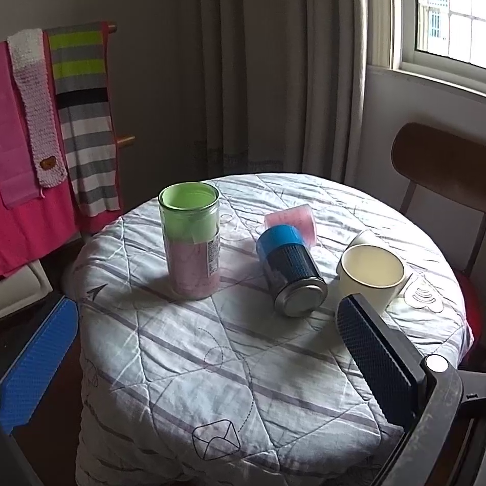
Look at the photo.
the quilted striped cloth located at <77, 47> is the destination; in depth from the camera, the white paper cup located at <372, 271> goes farther
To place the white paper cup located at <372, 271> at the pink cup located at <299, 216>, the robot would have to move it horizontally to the left in the image.
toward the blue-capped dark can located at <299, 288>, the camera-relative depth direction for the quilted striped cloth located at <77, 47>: closer
